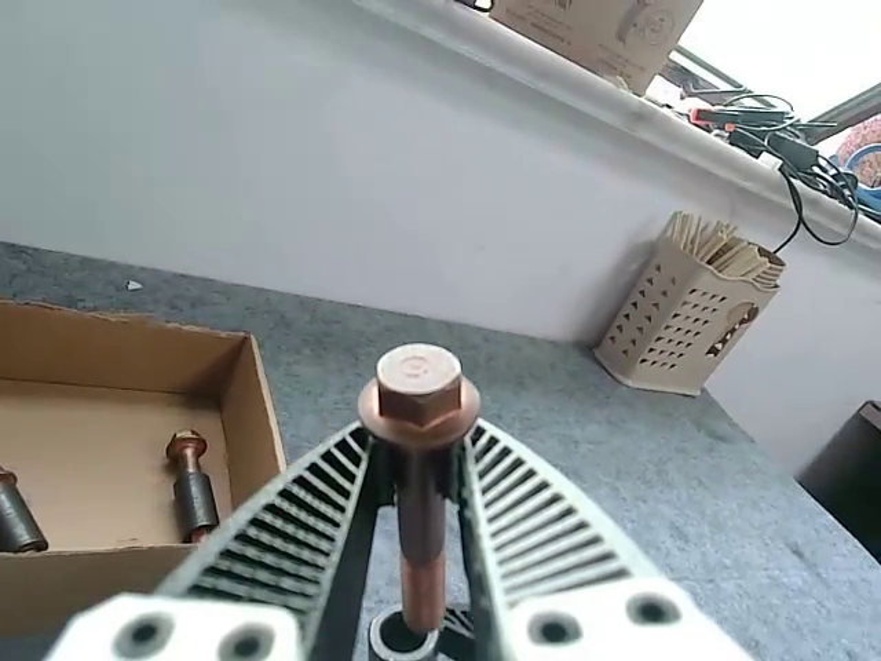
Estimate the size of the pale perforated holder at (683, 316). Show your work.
Real size ≈ 15.0 cm
Edge pixels: (646, 388), (714, 271)
Size in the image = √((714 - 646)² + (388 - 271)²) = 135 px
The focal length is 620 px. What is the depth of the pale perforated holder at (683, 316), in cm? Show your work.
Distance = focal length × real size / size in the image = 620 × 15.0 / 135 = 68.9 cm
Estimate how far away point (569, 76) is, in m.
0.513
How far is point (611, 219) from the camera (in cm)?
63.6
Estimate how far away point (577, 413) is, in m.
0.588
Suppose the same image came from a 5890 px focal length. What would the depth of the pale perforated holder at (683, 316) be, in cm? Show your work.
Distance = focal length × real size / size in the image = 5890 × 15.0 / 135 = 654.4 cm
